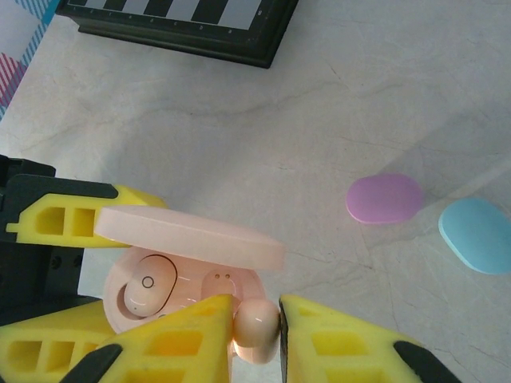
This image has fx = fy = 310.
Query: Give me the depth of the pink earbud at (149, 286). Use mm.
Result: The distance from the camera to the pink earbud at (149, 286) is 106 millimeters.
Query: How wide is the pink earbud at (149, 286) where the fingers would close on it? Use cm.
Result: From the image, the width of the pink earbud at (149, 286) is estimated at 1.4 centimeters.
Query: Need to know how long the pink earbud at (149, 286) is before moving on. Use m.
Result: Tip to tip, the pink earbud at (149, 286) measures about 0.022 meters.
